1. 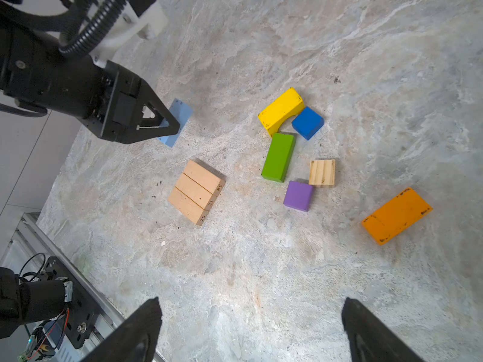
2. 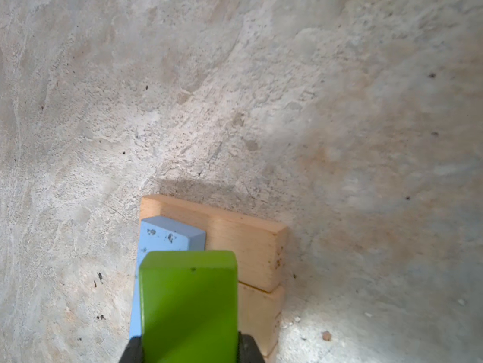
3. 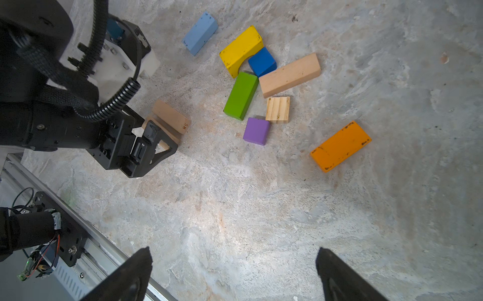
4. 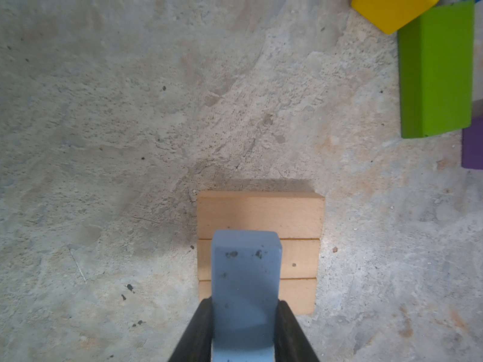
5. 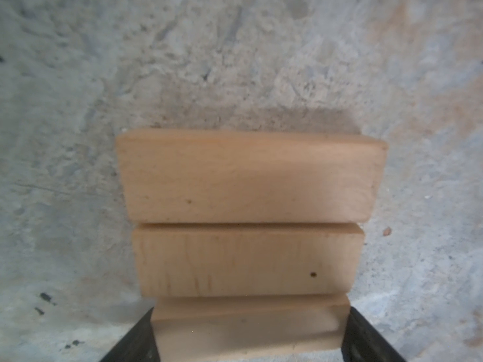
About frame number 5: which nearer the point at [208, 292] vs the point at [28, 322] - the point at [208, 292]
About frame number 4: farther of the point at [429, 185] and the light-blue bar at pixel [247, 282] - the point at [429, 185]
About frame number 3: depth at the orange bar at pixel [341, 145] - 20 cm
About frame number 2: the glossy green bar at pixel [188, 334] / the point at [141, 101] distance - 13 cm
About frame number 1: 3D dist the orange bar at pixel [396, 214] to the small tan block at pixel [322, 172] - 9 cm
